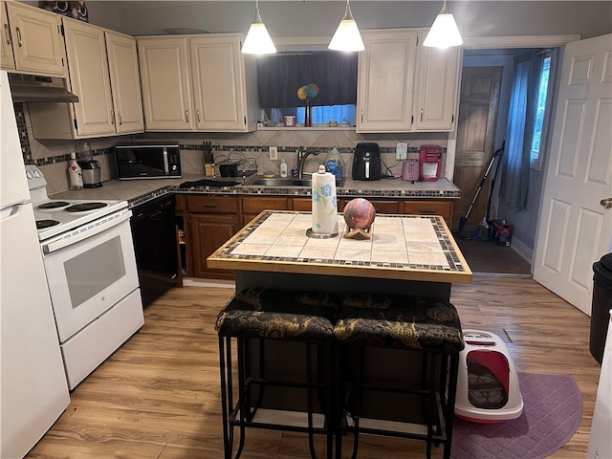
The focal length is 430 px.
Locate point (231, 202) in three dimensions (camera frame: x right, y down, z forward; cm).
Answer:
(-61, -22, 355)

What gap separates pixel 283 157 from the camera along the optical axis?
13.4 feet

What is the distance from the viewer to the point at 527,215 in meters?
4.59

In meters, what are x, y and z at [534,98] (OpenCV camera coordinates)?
(2.29, -1.31, 4.36)

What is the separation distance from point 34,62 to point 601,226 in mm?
3871

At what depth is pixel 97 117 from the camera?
3242 mm

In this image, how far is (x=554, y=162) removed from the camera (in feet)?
11.7

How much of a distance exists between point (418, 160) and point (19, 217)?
303 cm

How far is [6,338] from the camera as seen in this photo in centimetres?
182

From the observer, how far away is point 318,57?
3.84 m

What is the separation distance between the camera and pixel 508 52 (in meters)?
4.89

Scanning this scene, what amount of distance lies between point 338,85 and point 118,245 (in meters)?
2.31

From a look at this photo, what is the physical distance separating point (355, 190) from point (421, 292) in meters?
1.55

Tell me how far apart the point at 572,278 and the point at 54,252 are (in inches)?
140

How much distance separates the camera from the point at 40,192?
9.34 feet

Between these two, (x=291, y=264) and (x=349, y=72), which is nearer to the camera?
(x=291, y=264)

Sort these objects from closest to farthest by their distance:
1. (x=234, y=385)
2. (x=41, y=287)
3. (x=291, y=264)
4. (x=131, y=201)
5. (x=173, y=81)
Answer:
(x=291, y=264), (x=41, y=287), (x=234, y=385), (x=131, y=201), (x=173, y=81)

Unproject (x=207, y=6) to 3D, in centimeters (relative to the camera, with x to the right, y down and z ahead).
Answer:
(-85, -195, 379)

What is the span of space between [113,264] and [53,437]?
99cm

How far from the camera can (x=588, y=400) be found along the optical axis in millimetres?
2320

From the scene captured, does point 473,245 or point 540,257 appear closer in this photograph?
point 540,257

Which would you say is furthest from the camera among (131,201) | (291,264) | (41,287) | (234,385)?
(131,201)

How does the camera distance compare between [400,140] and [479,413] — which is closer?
[479,413]
